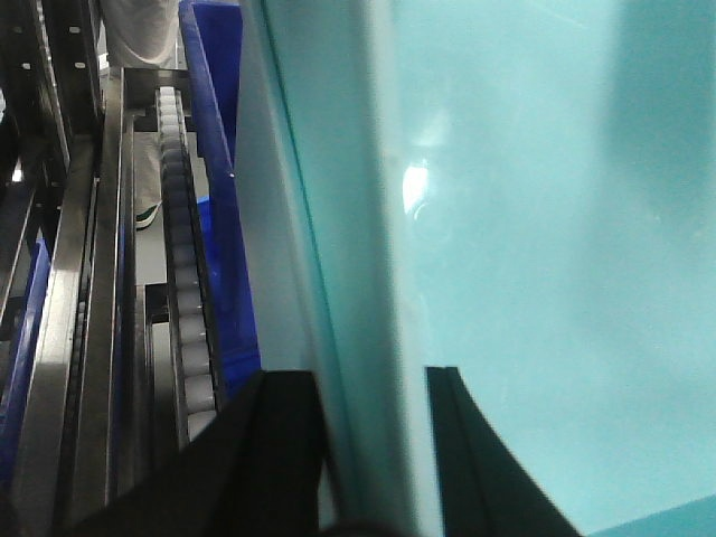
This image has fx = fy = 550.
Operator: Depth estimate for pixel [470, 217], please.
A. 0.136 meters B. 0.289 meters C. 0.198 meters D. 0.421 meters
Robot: C
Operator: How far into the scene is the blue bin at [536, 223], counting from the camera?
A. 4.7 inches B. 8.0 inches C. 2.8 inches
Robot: B
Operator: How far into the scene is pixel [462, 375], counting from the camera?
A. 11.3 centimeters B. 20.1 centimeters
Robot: B
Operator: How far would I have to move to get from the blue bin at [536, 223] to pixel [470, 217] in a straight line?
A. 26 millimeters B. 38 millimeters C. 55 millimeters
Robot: A
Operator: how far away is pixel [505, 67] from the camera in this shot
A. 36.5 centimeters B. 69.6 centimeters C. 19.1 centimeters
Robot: C
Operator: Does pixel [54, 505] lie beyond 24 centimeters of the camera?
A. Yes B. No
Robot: A
